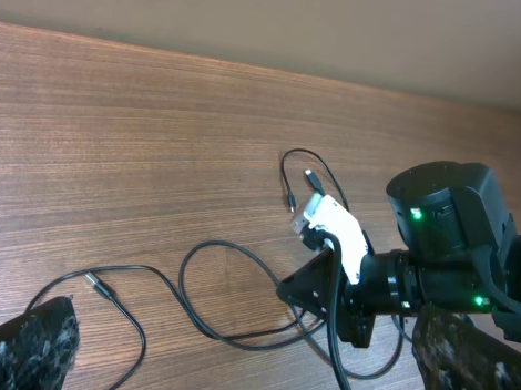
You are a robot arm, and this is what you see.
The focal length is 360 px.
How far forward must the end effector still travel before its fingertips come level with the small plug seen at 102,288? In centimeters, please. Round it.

19 centimeters

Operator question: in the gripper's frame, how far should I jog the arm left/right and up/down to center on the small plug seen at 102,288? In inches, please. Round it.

5 inches to the left, 6 inches down

